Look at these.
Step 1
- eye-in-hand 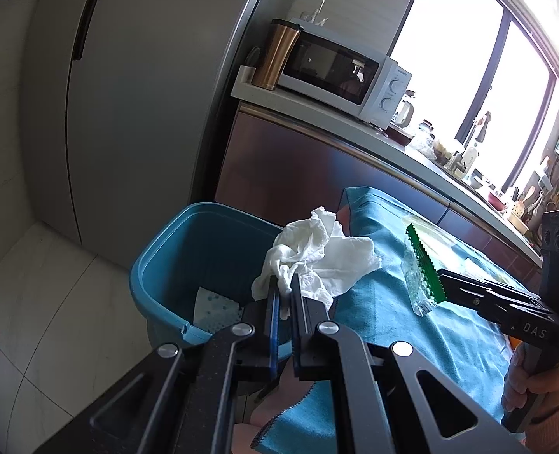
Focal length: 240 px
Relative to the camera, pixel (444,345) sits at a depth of 18.7 centimetres.
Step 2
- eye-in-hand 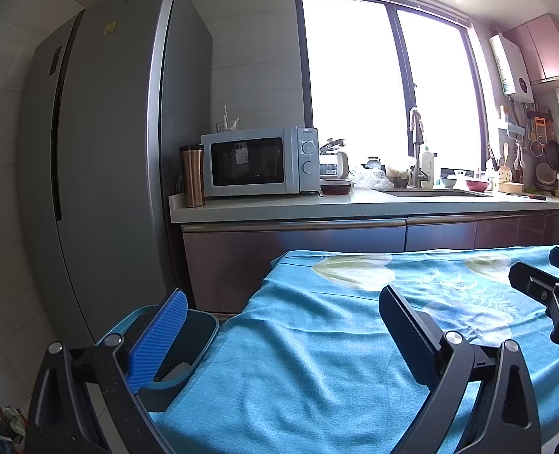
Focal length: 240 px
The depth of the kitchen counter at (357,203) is 67.7 centimetres.
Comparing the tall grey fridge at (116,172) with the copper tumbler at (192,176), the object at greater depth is the copper tumbler.
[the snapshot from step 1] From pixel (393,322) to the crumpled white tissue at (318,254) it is 12.9 centimetres.
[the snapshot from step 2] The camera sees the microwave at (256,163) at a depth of 84.1 centimetres.
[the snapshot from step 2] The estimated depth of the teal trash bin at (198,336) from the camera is 39.0 centimetres.
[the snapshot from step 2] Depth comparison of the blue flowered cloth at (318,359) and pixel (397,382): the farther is the blue flowered cloth at (318,359).
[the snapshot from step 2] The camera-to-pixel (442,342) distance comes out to 6.2 centimetres.
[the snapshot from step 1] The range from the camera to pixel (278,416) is 13.1 centimetres.
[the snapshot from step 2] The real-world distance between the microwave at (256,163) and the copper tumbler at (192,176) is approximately 24.2 centimetres.
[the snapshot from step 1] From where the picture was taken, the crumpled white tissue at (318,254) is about 14.0 centimetres away.
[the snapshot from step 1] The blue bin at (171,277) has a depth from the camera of 30.3 centimetres.
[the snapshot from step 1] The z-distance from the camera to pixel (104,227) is 70.3 centimetres.
